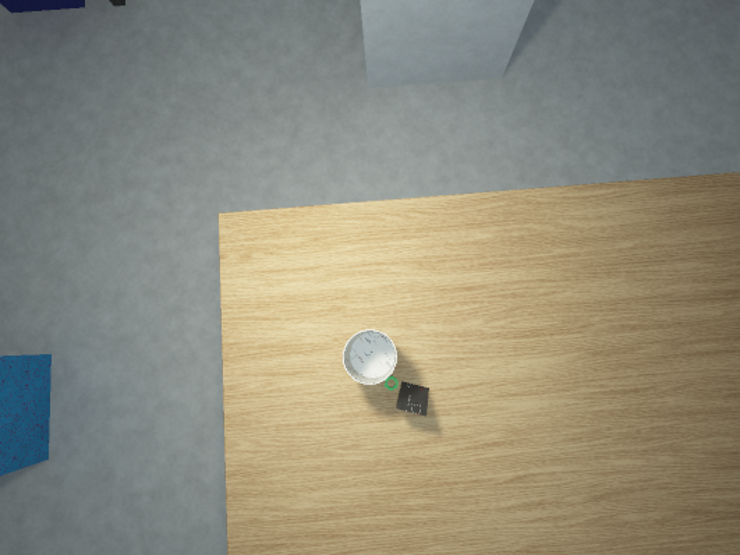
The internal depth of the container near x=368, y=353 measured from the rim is 138 mm.
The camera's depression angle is 82 degrees.
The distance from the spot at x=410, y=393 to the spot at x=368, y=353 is 146 mm.
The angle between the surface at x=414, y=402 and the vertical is 35 degrees.
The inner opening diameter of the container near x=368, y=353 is 118 mm.
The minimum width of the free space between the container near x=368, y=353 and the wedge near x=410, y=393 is 41 mm.
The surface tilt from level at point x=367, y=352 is 0 degrees.
